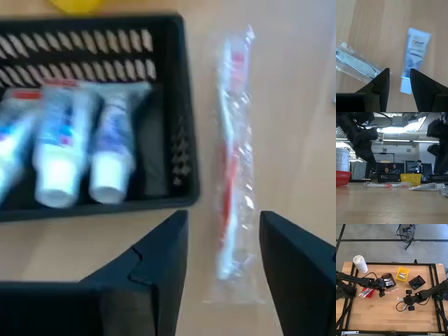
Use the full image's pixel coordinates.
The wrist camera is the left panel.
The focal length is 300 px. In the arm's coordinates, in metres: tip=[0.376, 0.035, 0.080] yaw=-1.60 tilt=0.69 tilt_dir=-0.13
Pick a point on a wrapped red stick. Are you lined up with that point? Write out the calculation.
Wrapped red stick: pixel (233, 159)
Where the gripper would land, going straight down: (201, 246)
Error right in the picture ≈ 0.021 m
Error up in the picture ≈ 0.056 m
Picture right, in the arm's axes = (cos(yaw), sin(yaw)) = (cos(-1.60), sin(-1.60)) = (-0.029, -1.000)
Picture up, in the arm's axes = (-sin(yaw), cos(yaw)) = (1.000, -0.029)
Move = error right × picture right + error up × picture up = 0.021 × (-0.029, -1.000) + 0.056 × (1.000, -0.029) = (0.055, -0.023) m
New position = tip + move = (0.376, 0.035) + (0.055, -0.023) = (0.431, 0.012) m
Length of the move = √(0.055² + (-0.023)²) = 0.060 m
Lined up (within 0.02 m)? 0.060 ≥ 0.02, so no
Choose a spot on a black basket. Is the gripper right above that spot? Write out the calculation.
Black basket: pixel (183, 140)
Where the gripper would land, going straight down: (201, 246)
Error right in the picture ≈ -0.013 m
Error up in the picture ≈ 0.051 m
Picture right, in the arm's axes = (cos(yaw), sin(yaw)) = (cos(-1.60), sin(-1.60)) = (-0.029, -1.000)
Picture up, in the arm's axes = (-sin(yaw), cos(yaw)) = (1.000, -0.029)
Move = error right × picture right + error up × picture up = -0.013 × (-0.029, -1.000) + 0.051 × (1.000, -0.029) = (0.051, 0.012) m
New position = tip + move = (0.376, 0.035) + (0.051, 0.012) = (0.427, 0.047) m
Length of the move = √(0.051² + 0.012²) = 0.052 m
Lined up (within 0.02 m)? 0.052 ≥ 0.02, so no
